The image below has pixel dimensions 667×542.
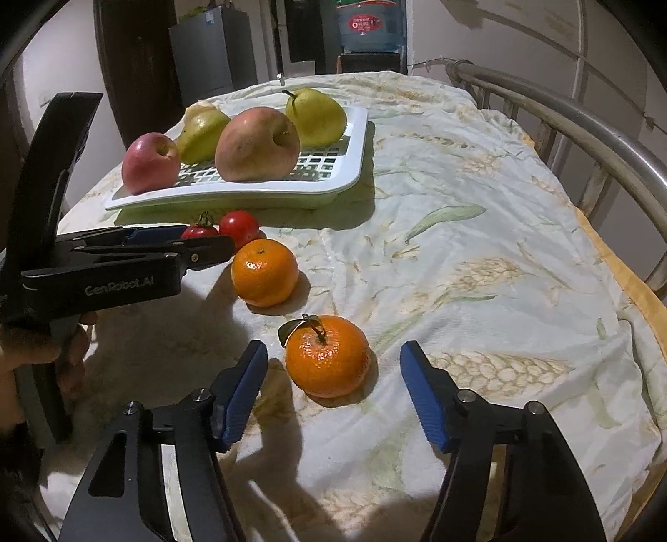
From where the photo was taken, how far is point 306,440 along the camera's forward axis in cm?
10.0

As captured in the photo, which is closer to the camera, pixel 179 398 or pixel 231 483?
pixel 231 483

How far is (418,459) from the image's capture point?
8.7cm

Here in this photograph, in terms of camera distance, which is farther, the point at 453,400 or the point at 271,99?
the point at 271,99

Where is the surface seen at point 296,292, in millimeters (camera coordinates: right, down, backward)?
(-21, 9, -158)

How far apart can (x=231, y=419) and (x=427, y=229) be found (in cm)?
17.7

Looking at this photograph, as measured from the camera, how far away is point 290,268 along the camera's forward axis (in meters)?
0.14

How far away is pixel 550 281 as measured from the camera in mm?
137

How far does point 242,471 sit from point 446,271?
0.16 m

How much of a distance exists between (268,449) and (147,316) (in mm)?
126

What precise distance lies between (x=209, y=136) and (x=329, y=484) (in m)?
0.34

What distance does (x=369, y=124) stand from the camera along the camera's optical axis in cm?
32.2

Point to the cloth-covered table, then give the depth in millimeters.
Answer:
(479, 233), 176 millimeters

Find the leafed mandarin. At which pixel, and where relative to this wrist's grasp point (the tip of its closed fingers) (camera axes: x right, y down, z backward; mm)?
[327,356], offset (-2, -4, 27)

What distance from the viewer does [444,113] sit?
1.239ft

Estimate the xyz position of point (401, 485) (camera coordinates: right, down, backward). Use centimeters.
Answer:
(3.0, 9.0, -8.0)

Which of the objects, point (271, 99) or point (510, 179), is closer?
point (510, 179)

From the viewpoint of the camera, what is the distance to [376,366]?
12.1cm

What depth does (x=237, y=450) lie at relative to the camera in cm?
9.6
